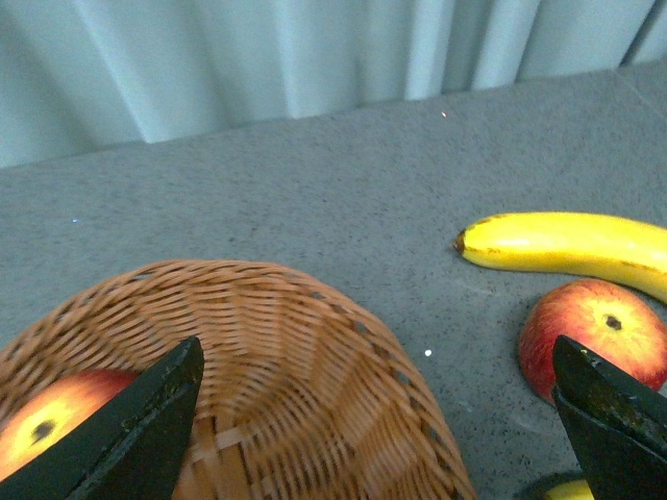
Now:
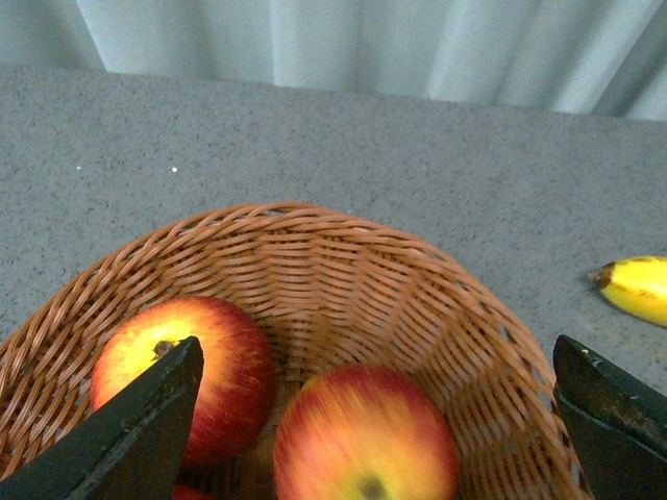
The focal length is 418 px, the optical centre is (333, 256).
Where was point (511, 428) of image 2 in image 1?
[379, 406]
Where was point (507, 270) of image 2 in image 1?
[383, 259]
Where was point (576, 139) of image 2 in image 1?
[429, 121]
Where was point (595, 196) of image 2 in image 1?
[452, 170]
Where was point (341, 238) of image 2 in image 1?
[207, 281]
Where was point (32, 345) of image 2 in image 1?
out of view
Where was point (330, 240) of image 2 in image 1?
[200, 286]
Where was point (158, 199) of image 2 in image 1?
[53, 284]
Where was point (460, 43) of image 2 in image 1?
[300, 64]
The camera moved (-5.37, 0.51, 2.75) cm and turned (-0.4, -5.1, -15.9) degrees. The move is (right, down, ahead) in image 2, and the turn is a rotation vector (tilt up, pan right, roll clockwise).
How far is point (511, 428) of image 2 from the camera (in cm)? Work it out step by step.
Match in image 1: (379, 406)
Lens distortion: small
Without the rotation = (379, 406) rotated by (0.4, 5.1, 15.9) degrees = (373, 416)
Disparity in x = 373 - 511 = -138 px
Pixels from centre = 373 - 333 = 40 px
Depth = (focal length * move right - pixels from centre * move ahead) / disparity = (418 * (-5.37) - 40 * 2.75) / (-138) = (-2244.66 - 110) / (-138) = -2354.66 / (-138) = 17.1 cm
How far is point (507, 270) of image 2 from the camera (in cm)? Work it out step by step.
Match in image 1: (383, 259)
Lens distortion: small
Without the rotation = (383, 259) rotated by (0.4, 5.1, 15.9) degrees = (418, 275)
Disparity in x = 418 - 507 = -89 px
Pixels from centre = 418 - 333 = 85 px
Depth = (focal length * move right - pixels from centre * move ahead) / disparity = (418 * (-5.37) - 85 * 2.75) / (-89) = (-2244.66 - 233.75) / (-89) = -2478.41 / (-89) = 27.8 cm
